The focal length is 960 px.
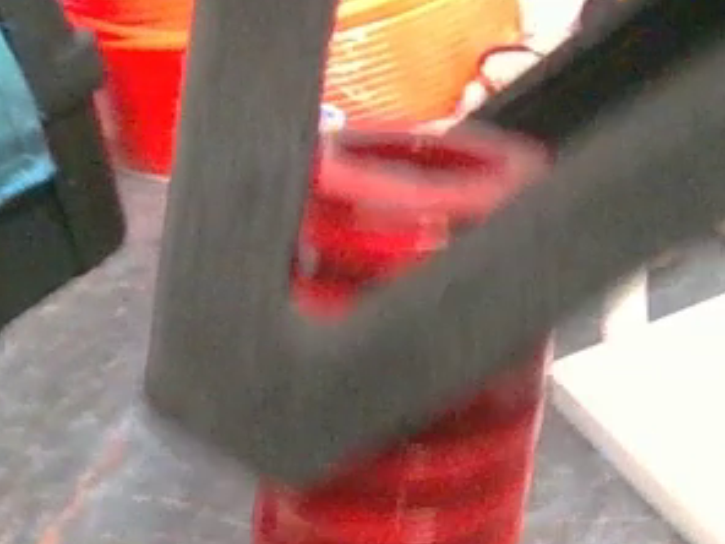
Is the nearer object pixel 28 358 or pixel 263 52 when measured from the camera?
pixel 263 52

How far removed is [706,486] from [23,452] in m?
0.260

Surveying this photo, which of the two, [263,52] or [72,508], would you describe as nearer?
[263,52]

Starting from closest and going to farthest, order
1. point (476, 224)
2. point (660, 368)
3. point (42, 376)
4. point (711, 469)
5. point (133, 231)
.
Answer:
point (476, 224) → point (711, 469) → point (660, 368) → point (42, 376) → point (133, 231)

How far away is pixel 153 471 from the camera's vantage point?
1.170 feet

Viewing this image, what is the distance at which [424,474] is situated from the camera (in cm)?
8.4

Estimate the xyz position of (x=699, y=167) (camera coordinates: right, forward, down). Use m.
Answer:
(0.021, 0.061, -0.006)

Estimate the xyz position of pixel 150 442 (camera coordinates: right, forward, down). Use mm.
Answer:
(-84, 373, 68)

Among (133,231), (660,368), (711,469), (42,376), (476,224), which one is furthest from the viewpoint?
(133,231)

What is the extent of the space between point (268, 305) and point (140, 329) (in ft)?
1.273

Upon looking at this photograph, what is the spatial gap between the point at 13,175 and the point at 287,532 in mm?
388

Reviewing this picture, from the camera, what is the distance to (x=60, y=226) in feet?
1.574

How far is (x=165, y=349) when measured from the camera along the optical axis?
77 mm

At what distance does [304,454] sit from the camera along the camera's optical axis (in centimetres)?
7.4

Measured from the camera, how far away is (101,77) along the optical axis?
473mm

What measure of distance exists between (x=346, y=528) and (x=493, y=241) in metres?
0.033

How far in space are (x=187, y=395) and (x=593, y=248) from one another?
0.034 metres

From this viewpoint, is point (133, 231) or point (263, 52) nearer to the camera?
point (263, 52)

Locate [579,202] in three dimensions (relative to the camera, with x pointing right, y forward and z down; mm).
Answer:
(14, 64, -5)

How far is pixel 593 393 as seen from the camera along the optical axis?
0.329 m

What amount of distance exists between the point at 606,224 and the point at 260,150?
2.5cm

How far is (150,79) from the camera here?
1.796 ft

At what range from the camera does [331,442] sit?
7.3 cm
